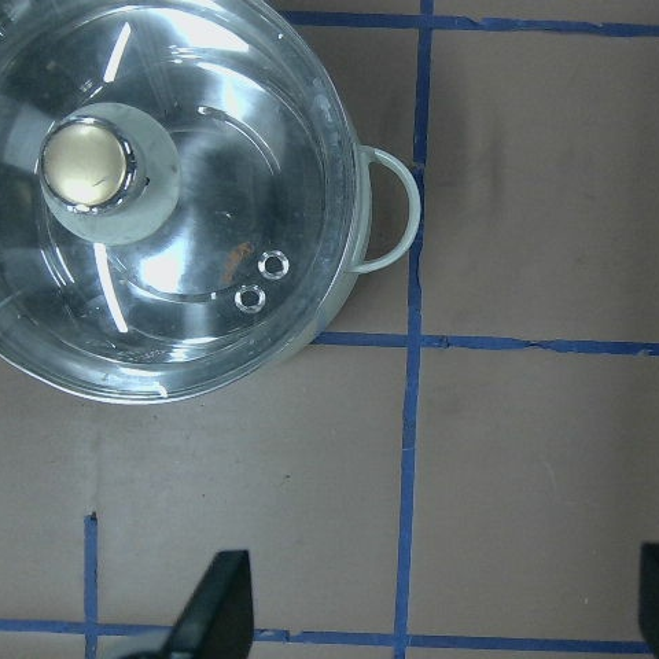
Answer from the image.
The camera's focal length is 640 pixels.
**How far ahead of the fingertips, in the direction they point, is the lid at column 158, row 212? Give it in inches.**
Roughly 6.6 in ahead of the tips.

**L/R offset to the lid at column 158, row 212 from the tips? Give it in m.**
0.129 m left.

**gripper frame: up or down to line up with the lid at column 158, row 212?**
The gripper should go up.

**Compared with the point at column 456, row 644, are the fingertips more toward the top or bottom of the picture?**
The fingertips are nearer the top of the picture than the point at column 456, row 644.

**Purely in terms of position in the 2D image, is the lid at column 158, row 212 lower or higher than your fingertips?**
In the 2D image, the lid at column 158, row 212 appears higher than the fingertips.

